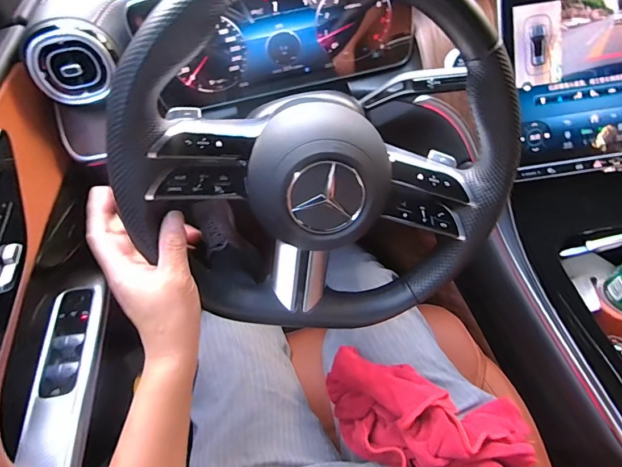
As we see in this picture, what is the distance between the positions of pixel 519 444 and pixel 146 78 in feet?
1.95

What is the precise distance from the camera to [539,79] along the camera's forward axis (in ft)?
1.69

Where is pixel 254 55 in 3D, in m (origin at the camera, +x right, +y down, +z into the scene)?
(-0.071, -0.229, 0.515)

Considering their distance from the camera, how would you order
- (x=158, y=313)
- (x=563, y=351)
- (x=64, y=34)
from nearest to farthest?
(x=158, y=313) < (x=64, y=34) < (x=563, y=351)

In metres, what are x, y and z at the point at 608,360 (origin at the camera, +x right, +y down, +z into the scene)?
(0.366, 0.156, 0.485)

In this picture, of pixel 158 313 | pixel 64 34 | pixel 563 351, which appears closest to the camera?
pixel 158 313

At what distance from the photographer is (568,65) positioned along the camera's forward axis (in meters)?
0.51

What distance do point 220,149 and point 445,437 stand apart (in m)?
0.42

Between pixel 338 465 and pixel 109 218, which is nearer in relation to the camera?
pixel 109 218

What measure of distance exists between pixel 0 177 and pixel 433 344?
1.916 ft

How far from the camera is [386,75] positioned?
55.3 centimetres

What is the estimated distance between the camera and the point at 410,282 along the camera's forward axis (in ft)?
1.44

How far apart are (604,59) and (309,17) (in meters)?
0.39

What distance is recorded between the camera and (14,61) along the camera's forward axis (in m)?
0.47

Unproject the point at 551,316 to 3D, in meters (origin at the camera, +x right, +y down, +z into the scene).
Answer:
(0.318, 0.109, 0.521)

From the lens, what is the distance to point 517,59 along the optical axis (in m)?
0.51

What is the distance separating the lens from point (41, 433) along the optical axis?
463 millimetres

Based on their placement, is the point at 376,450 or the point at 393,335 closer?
the point at 376,450

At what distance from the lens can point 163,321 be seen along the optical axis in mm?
357

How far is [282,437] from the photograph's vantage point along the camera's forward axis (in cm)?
54.8

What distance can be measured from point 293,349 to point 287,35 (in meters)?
0.49

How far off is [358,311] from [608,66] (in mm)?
463

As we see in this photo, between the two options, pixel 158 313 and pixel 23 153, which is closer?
pixel 158 313
